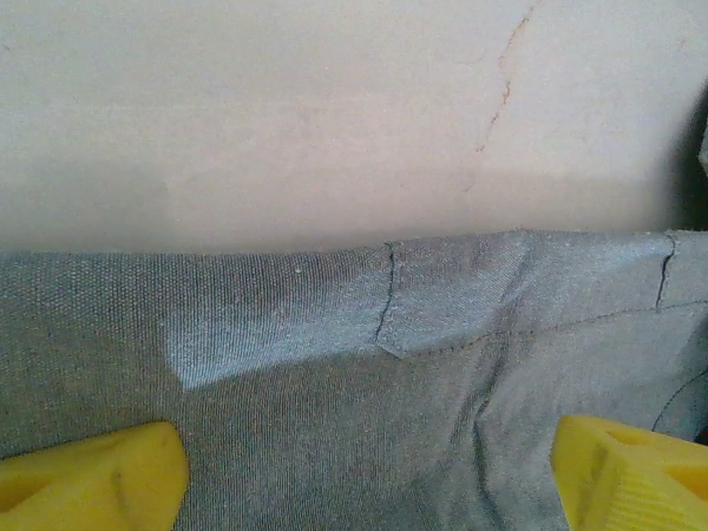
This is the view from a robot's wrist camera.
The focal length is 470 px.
point (283, 492) / point (677, 67) distance (cm) = 18.9
sensor-to-point (144, 354) distance (cm) = 7.7
which farther point (57, 464) or point (283, 492) = point (283, 492)
